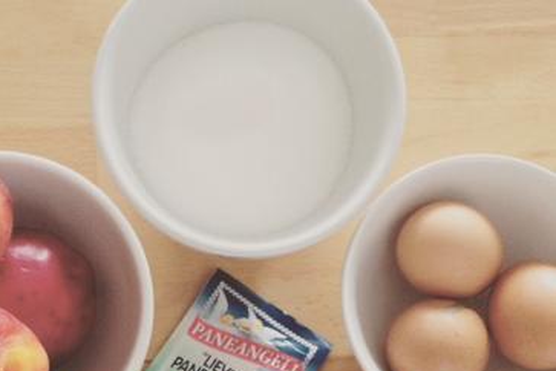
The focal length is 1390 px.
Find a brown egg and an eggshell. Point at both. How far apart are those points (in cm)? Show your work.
Brown egg: at (449, 250), depth ~ 61.6 cm
Eggshell: at (437, 347), depth ~ 61.2 cm
Offset across the image ~ 4.3 cm
Depth offset = 61.6 - 61.2 = 0.4 cm
Total distance = sqrt(offset across the image**2 + depth offset**2) = sqrt(4.3**2 + 0.4**2) = 4.3 cm
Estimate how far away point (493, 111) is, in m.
0.673
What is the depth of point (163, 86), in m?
0.615
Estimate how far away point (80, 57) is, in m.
0.671
